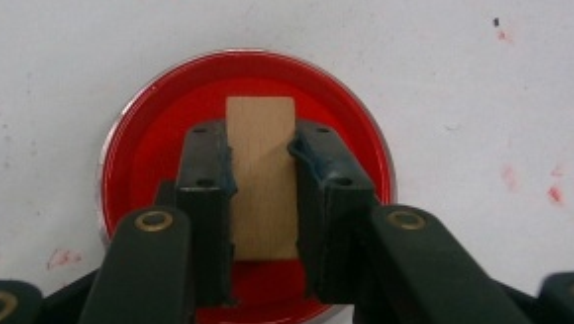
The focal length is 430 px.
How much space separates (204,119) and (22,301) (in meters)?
0.071

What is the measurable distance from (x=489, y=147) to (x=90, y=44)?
5.07 inches

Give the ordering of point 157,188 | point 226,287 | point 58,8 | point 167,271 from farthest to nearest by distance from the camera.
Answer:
point 58,8
point 157,188
point 226,287
point 167,271

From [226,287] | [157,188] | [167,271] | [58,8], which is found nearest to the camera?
[167,271]

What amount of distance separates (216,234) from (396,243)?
0.033m

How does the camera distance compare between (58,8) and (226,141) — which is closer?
(226,141)

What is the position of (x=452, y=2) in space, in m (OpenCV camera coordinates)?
(0.054, -0.052, 0.152)

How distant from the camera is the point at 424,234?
7.8 cm

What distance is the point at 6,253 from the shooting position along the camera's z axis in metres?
0.112

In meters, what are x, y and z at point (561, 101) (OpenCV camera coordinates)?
(0.086, -0.019, 0.147)

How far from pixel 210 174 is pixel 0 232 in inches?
2.93

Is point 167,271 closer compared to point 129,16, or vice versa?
point 167,271

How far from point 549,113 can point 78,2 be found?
154 millimetres

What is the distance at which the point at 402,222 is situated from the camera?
81mm

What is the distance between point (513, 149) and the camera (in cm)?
14.1

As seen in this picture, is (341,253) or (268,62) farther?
(268,62)

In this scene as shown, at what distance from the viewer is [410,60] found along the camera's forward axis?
14.5 cm

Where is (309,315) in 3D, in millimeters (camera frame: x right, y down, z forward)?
(5, 38, 106)

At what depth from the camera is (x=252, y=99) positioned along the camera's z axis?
10.7cm

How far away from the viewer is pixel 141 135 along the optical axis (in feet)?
0.371

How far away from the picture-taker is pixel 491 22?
0.498 feet

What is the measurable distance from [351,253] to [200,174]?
3.4cm

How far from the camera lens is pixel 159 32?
0.136 metres
